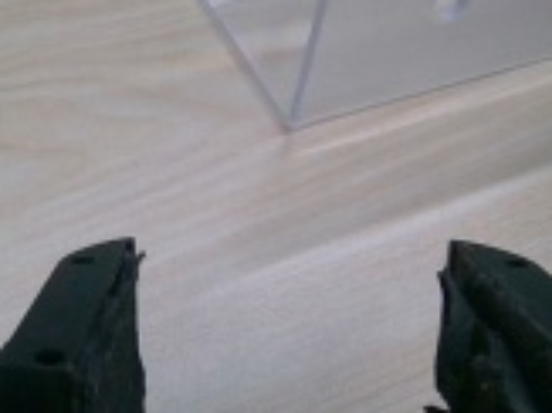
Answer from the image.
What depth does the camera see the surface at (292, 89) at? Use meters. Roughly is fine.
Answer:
0.20
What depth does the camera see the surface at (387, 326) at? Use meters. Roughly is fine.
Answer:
0.16
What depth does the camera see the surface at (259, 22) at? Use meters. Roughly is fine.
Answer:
0.21
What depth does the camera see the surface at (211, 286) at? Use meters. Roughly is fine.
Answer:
0.16
